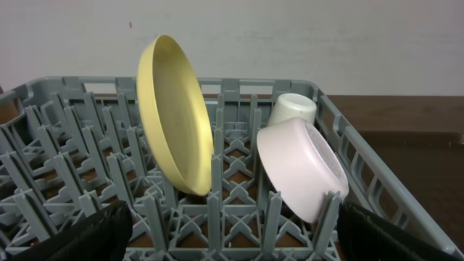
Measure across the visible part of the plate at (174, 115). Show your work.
Real span ≈ 15.4 cm
Edge pixels: (155, 39), (194, 194)
Apparent span = √((194 − 155)² + (194 − 39)²) = 160 px
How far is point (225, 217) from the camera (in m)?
0.27
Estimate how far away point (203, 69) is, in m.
0.59
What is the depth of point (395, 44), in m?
0.57
